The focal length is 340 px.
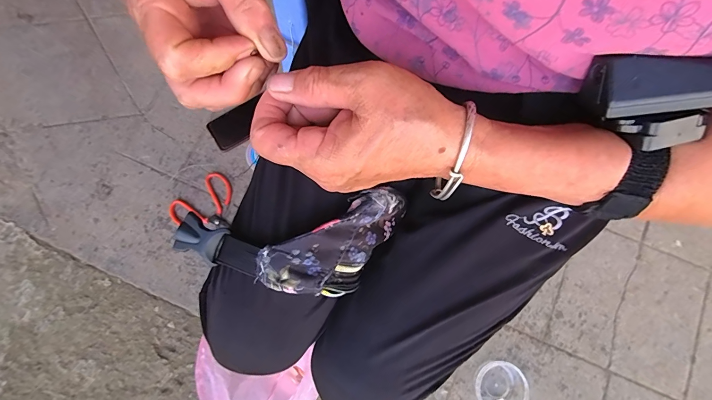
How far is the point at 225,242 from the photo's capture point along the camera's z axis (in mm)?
284

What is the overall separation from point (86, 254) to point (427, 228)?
2.403ft

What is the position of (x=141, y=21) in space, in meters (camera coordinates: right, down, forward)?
(-0.113, -0.094, 0.182)

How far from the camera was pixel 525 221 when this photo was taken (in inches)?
10.73

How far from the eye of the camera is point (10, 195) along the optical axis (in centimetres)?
72.9

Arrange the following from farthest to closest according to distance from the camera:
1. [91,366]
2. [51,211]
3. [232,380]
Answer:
1. [51,211]
2. [91,366]
3. [232,380]

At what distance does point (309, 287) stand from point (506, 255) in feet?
0.517

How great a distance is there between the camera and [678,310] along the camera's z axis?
0.679m

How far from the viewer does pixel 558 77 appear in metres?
0.215

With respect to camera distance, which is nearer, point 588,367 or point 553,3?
point 553,3

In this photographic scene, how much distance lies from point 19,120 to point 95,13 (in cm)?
30.2

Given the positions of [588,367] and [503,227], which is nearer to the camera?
[503,227]

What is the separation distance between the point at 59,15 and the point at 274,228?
98.8cm

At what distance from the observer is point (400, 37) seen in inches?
9.70

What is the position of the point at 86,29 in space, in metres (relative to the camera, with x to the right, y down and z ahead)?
(-0.643, -0.408, 0.821)

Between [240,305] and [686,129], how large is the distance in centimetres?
30.4

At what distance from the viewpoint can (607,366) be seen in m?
0.657

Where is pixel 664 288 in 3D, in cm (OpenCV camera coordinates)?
(61.7, 17.7, 69.0)

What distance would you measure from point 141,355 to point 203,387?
0.311 m

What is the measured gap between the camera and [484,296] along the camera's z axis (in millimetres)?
276

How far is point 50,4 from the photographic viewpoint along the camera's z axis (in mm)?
856

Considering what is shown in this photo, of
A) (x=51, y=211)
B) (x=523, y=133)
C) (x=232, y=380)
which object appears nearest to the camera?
(x=523, y=133)
